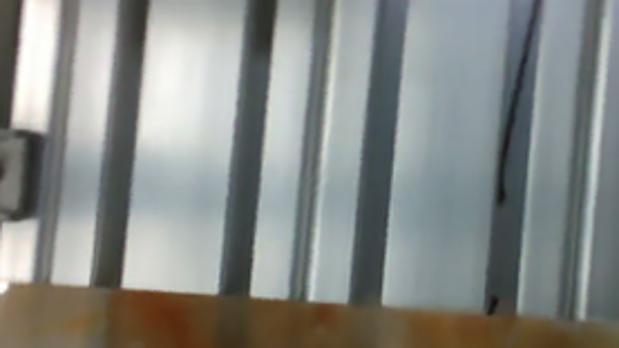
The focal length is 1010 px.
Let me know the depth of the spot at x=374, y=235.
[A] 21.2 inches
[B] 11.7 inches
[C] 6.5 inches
B
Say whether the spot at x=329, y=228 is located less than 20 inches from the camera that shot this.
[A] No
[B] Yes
B
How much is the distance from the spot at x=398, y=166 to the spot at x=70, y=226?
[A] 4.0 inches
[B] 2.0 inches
A
